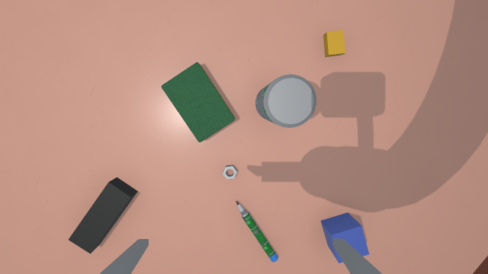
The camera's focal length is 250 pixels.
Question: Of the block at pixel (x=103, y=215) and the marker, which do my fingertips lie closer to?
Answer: From the fingertips, the nearer of the block at pixel (x=103, y=215) and the marker is the marker.

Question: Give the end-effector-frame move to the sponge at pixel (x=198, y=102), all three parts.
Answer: In the end effector's own frame, reaching the sponge at pixel (x=198, y=102) takes a move of 0.060 m left, 0.084 m up and 0.216 m forward.

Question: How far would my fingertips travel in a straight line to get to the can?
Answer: Distance from the fingertips to the can: 0.145 m.

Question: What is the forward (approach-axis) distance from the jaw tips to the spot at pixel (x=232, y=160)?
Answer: Looking down the gripper's axis, the fingertips are behind the spot at pixel (x=232, y=160) by 0.243 m.

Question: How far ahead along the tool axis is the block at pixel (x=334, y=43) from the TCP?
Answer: Along the tool axis, the block at pixel (x=334, y=43) sits beyond the tool tip by 0.230 m.

